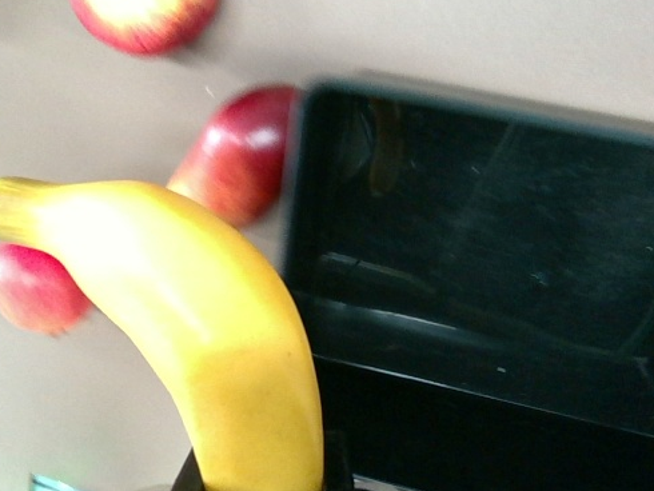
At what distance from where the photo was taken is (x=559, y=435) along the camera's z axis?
1.229 ft

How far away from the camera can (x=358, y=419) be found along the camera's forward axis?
33.6 centimetres

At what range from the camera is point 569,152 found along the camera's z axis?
31.6cm

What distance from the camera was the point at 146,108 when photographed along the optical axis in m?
0.35

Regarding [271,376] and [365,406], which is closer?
[271,376]

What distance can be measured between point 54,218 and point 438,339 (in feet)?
1.04

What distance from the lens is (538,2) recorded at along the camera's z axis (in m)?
0.29

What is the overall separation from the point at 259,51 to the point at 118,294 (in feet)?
0.82

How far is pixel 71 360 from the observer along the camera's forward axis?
47.0 cm

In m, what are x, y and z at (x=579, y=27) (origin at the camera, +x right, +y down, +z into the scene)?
(0.137, -0.118, 0.290)

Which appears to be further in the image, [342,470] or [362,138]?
[362,138]

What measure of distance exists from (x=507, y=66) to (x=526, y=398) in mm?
244

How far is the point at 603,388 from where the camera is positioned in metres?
0.38

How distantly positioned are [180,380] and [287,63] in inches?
10.10

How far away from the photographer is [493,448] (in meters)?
0.35

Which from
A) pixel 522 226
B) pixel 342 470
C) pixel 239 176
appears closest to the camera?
pixel 342 470

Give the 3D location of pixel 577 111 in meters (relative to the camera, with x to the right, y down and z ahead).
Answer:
(0.145, -0.078, 0.308)

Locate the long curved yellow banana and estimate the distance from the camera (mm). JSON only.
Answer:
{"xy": [207, 354], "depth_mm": 106}
